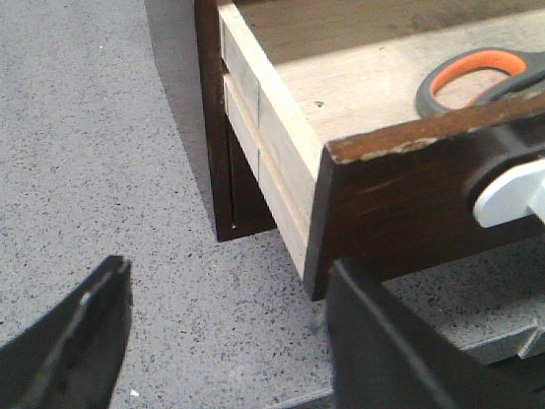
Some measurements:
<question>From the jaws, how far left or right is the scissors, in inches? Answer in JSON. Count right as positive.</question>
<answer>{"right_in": 6}</answer>
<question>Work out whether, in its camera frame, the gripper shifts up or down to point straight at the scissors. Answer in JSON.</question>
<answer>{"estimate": "up"}</answer>
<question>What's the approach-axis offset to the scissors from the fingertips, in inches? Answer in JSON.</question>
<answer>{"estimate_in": 7}</answer>
